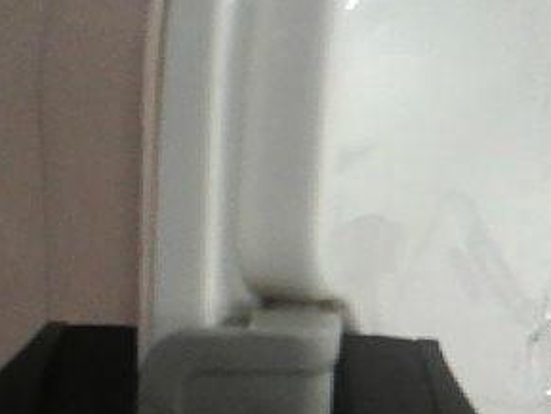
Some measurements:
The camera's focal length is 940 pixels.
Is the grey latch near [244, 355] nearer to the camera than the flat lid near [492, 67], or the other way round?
grey latch
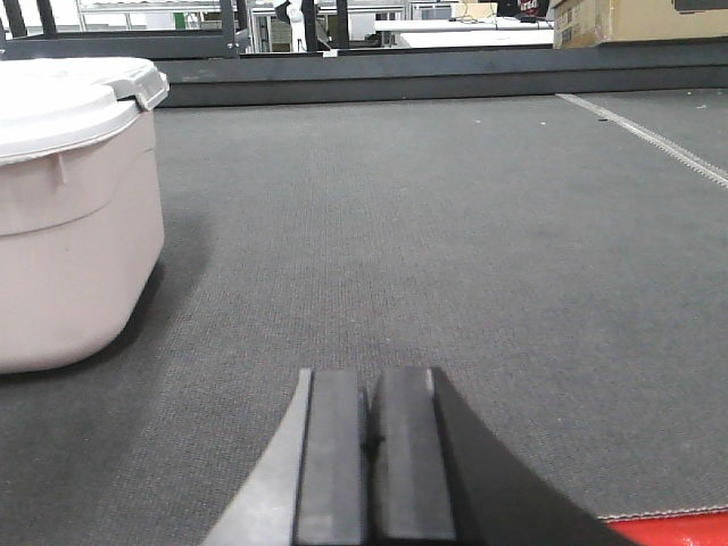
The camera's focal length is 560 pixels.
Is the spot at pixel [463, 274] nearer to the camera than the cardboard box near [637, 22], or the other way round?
spot at pixel [463, 274]
